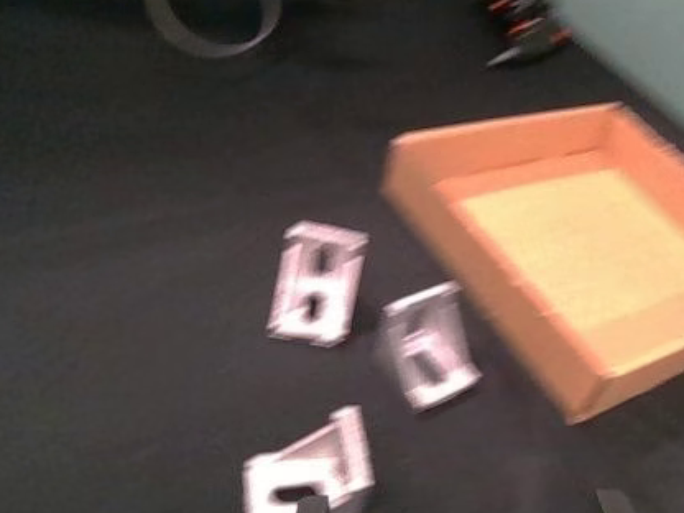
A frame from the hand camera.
Along the camera's viewing axis, the point at (548, 69) is 61 cm out.
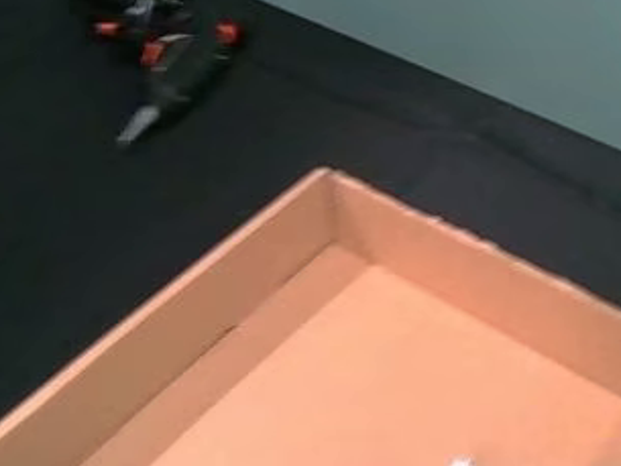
Along the camera's viewing axis, the point at (153, 62) is 45 cm out.
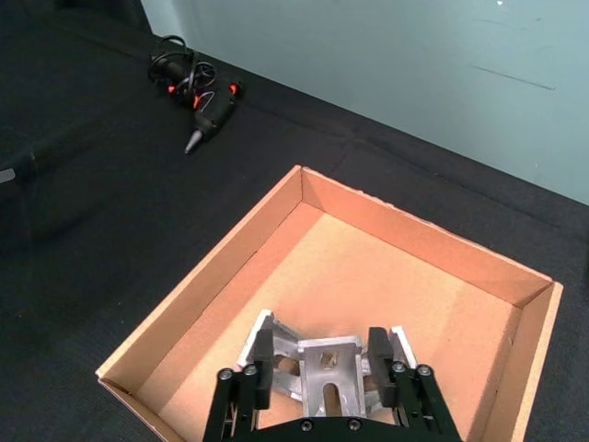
Along the camera's viewing axis, the point at (162, 229) is 31 cm out.
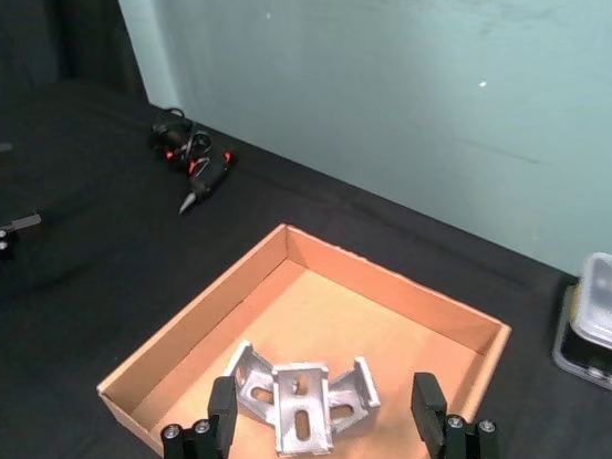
Along the camera's viewing axis, the point at (411, 31) is 65 cm out.
